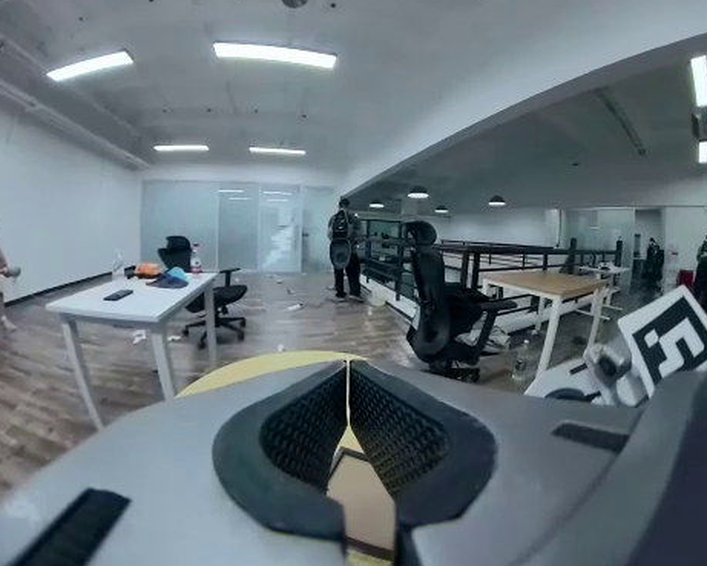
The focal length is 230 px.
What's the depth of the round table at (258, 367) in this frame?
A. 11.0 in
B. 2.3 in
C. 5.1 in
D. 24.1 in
D.
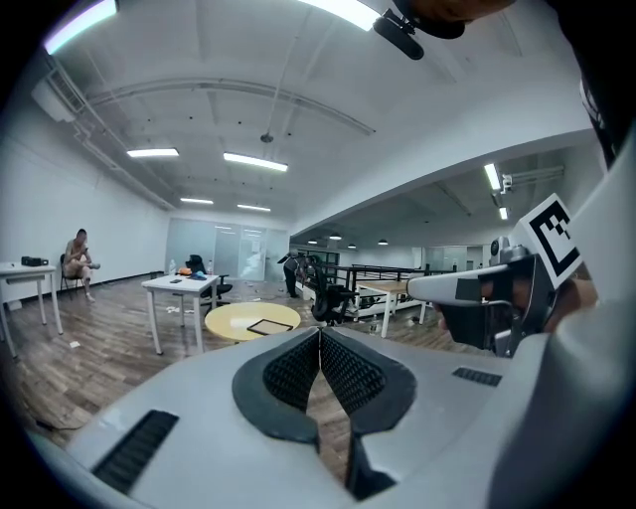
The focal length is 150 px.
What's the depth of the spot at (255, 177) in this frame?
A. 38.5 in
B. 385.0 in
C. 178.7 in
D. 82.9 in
C.
